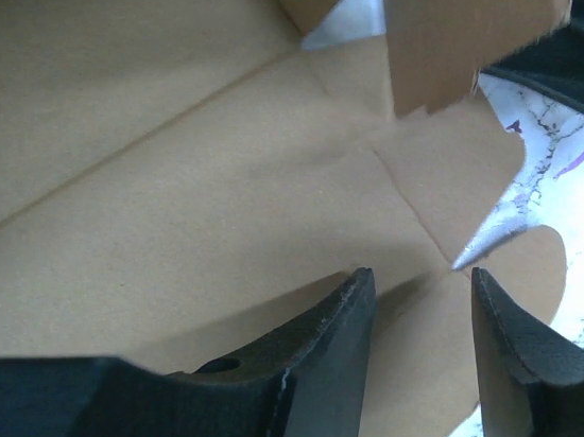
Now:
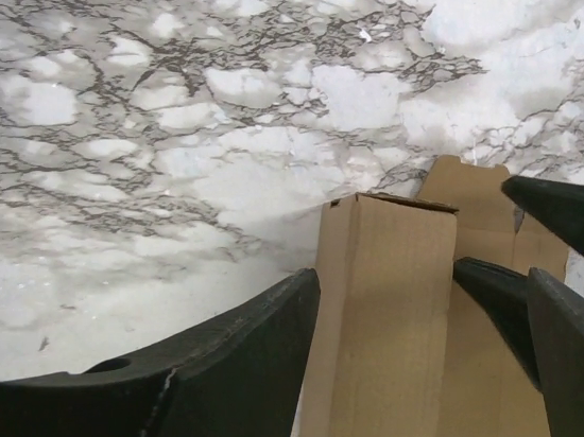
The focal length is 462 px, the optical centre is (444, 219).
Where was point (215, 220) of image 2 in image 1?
out of view
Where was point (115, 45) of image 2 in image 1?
out of view
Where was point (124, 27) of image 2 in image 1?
out of view
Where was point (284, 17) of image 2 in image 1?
out of view
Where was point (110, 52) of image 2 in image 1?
out of view
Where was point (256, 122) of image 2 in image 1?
out of view
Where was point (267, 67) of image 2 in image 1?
out of view
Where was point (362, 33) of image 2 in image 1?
out of view
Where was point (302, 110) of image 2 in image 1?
out of view
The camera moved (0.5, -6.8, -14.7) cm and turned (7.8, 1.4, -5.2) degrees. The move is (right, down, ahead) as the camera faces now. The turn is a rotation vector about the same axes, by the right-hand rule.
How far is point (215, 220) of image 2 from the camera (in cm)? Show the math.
Same point in image 1: out of view, so can't triangulate
Estimated depth ≈ 25.5 cm
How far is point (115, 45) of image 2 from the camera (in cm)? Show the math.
Same point in image 1: out of view, so can't triangulate
Estimated depth ≈ 23.5 cm
